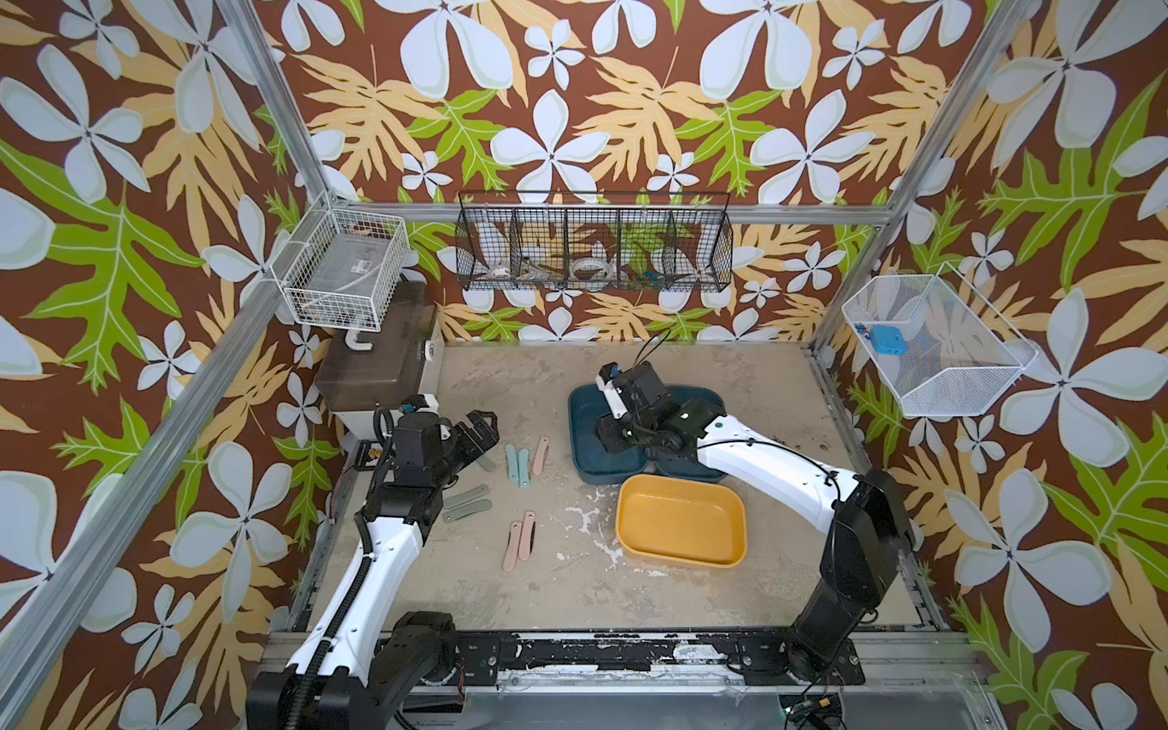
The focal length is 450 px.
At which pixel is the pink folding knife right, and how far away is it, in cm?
(527, 540), 88.4 cm
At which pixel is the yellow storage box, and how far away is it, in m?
(673, 521), 0.912 m
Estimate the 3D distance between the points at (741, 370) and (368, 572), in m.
0.984
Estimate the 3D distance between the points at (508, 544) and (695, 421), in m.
0.481
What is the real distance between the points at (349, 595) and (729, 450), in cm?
45.4
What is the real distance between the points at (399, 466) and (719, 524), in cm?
63.8
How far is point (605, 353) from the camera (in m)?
1.221
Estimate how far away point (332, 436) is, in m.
1.000
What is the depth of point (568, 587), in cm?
83.4
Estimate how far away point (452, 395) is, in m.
1.133
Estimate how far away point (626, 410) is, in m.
0.686
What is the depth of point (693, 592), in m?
0.830
